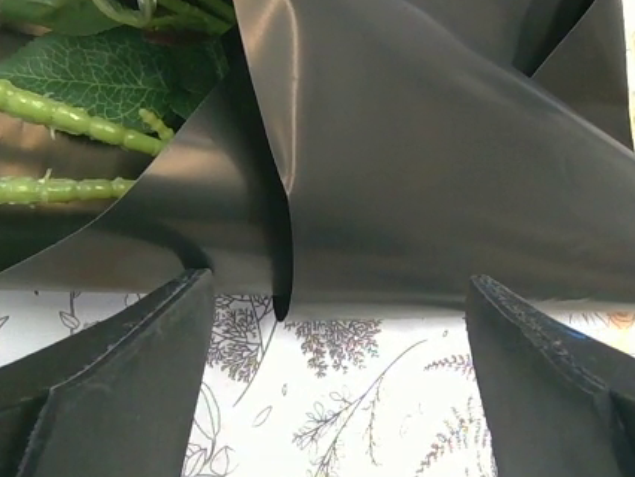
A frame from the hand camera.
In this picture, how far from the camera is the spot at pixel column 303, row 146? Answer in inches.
Somewhere near 5.2 inches.
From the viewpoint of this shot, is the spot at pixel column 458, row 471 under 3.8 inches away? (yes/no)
no
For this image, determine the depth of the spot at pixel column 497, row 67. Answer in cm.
About 18.4 centimeters from the camera.
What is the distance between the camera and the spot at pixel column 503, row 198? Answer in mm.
It's 178 millimeters away.
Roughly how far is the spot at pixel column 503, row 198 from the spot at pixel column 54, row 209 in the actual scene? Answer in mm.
Estimated: 132 millimeters.
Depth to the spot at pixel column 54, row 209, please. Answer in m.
Around 0.167 meters.
